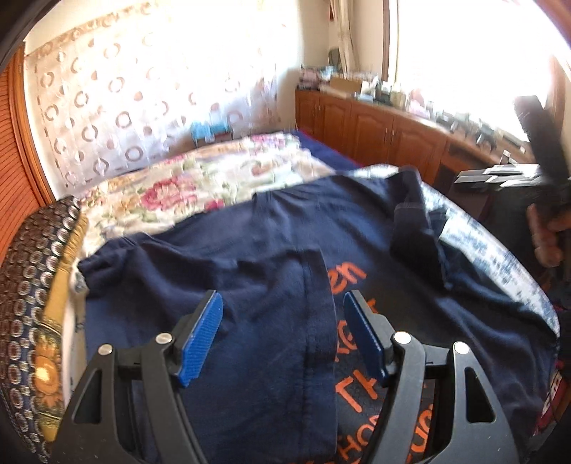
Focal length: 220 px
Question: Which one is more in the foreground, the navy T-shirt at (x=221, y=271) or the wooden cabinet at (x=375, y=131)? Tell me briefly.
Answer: The navy T-shirt is nearer the lens.

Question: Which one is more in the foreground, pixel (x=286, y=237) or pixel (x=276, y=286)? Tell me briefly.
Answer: Pixel (x=276, y=286) is nearer the lens.

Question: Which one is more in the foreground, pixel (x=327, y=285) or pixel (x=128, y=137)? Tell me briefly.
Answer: Pixel (x=327, y=285) is nearer the lens.

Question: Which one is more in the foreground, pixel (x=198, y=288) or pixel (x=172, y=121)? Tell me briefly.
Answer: Pixel (x=198, y=288) is nearer the lens.

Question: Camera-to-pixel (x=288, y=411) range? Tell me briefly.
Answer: Somewhere near 10.6 cm.

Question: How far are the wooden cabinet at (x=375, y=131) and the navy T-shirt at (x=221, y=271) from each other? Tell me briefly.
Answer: About 150.4 cm apart.

